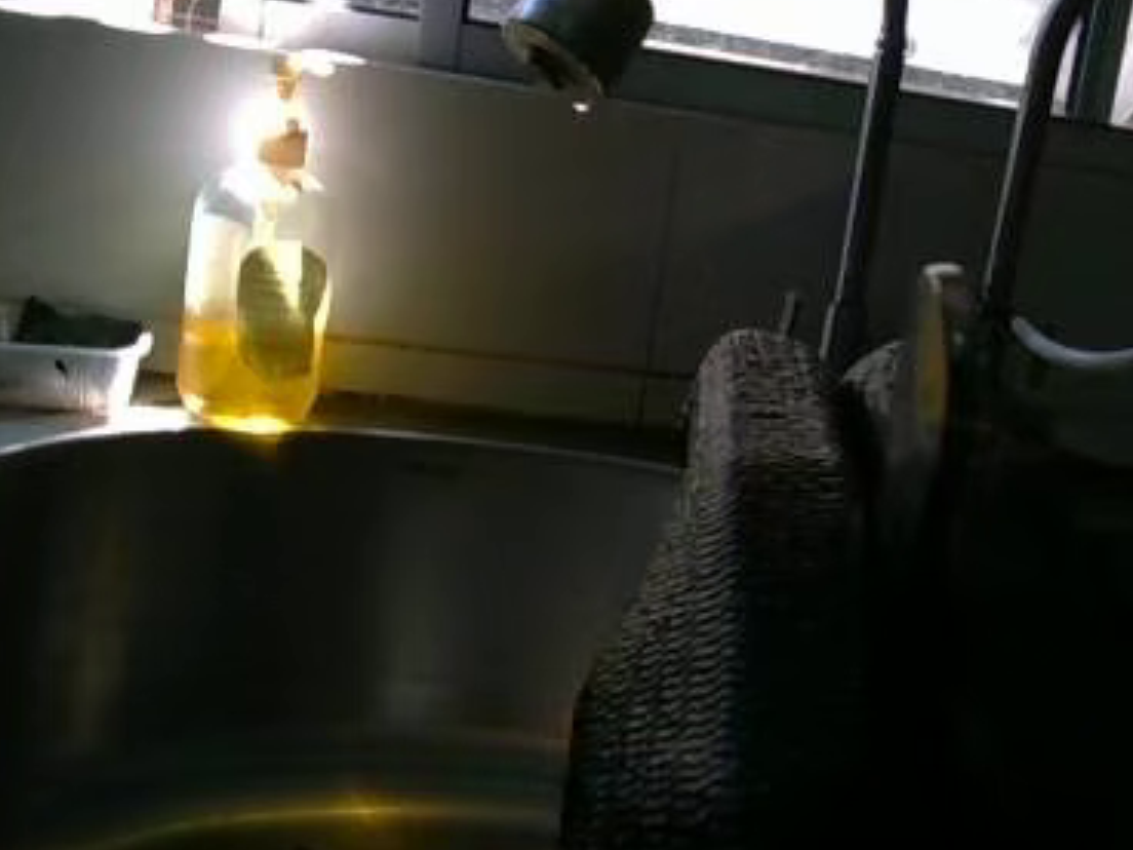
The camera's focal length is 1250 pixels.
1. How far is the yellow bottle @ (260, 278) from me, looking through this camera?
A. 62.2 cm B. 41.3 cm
A. 62.2 cm
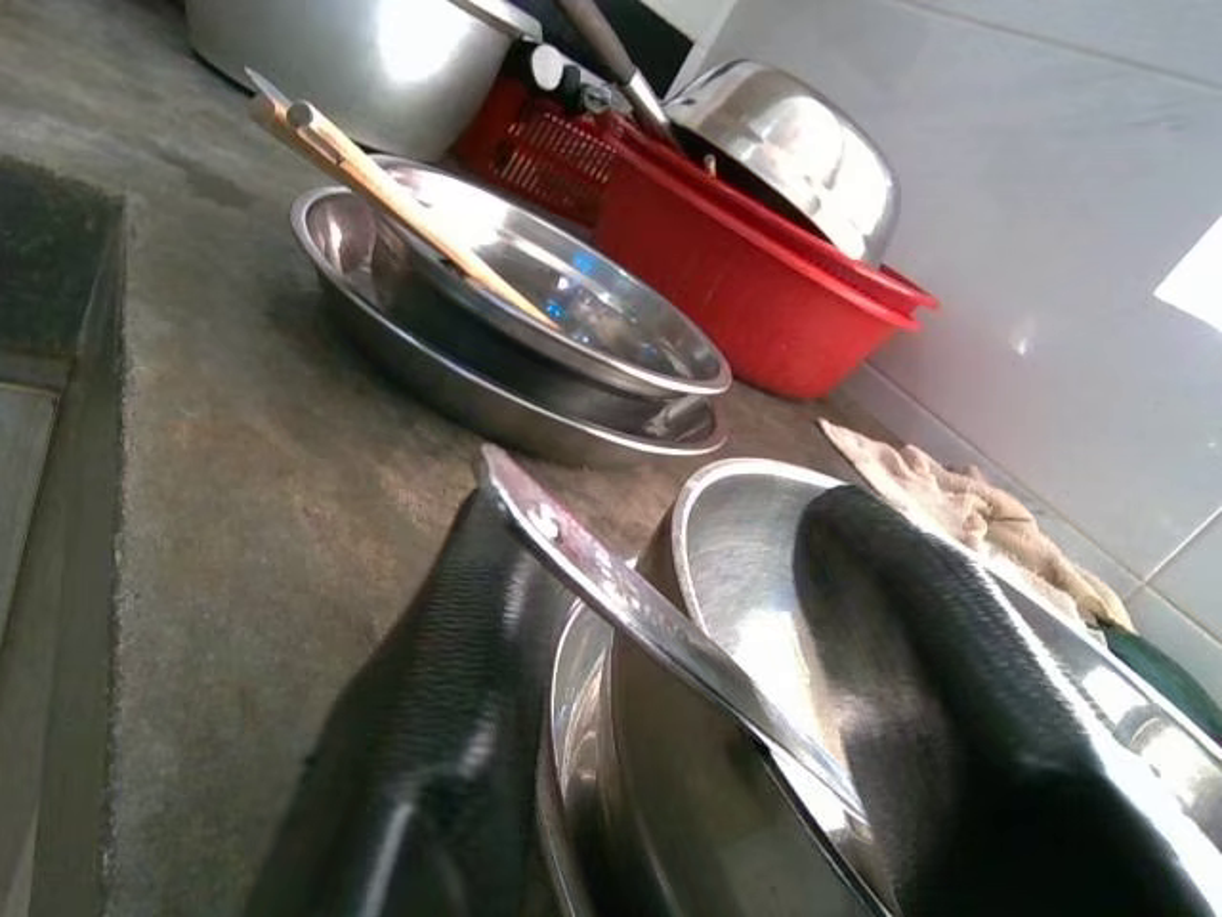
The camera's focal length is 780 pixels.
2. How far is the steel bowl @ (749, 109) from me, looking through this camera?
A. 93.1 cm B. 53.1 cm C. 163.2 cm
B. 53.1 cm
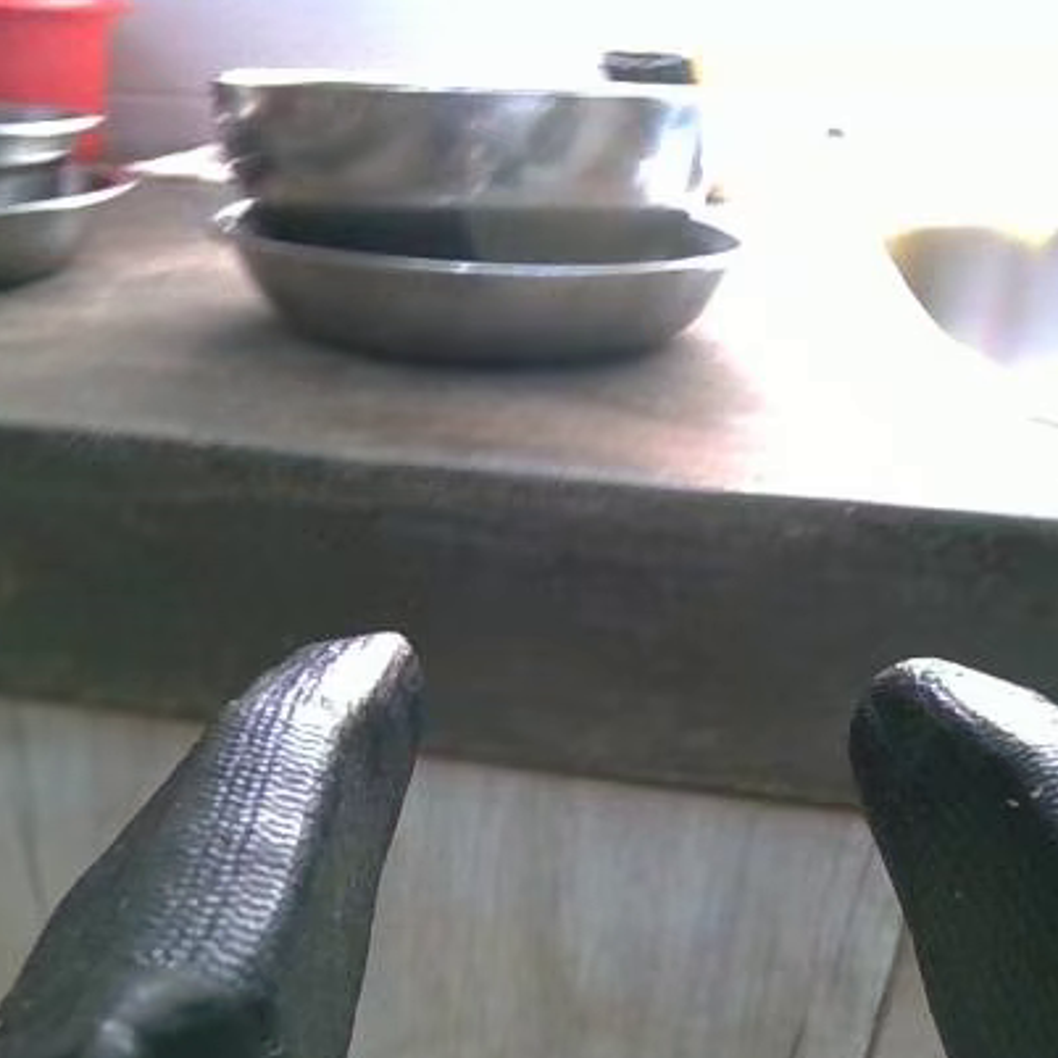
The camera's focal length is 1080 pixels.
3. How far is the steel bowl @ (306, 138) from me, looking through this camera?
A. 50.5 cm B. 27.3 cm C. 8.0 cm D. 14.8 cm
B. 27.3 cm
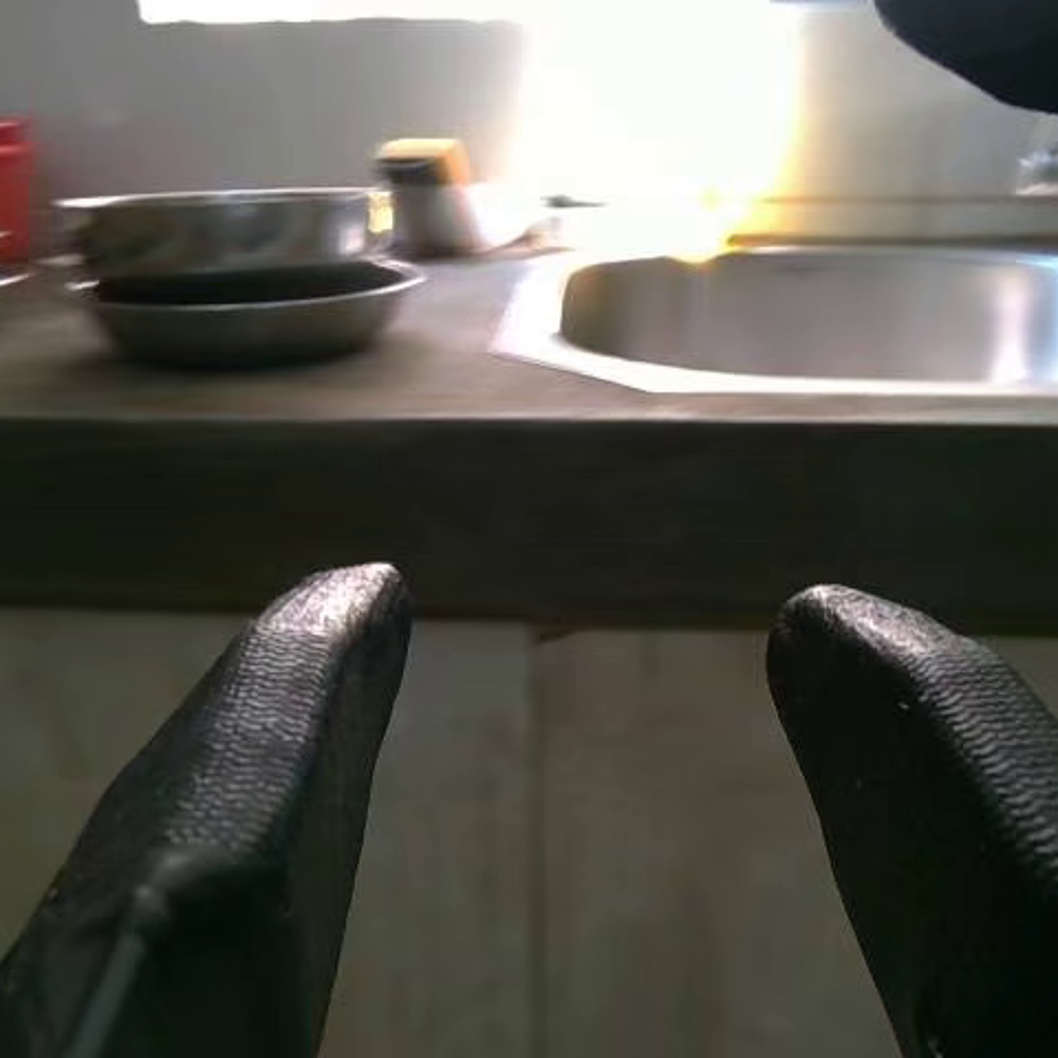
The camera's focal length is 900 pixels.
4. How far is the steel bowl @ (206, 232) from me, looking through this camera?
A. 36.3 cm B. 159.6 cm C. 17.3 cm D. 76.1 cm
A. 36.3 cm
